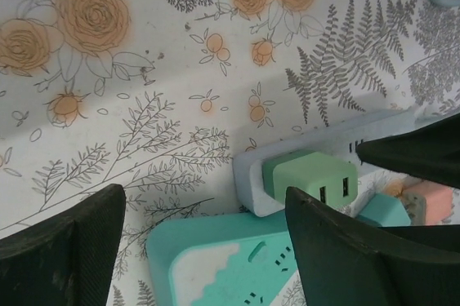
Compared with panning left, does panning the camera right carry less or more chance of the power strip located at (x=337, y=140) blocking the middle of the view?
More

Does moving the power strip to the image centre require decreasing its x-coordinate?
Yes

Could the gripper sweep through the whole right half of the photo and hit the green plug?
Yes

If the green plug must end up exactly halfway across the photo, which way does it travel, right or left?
Left

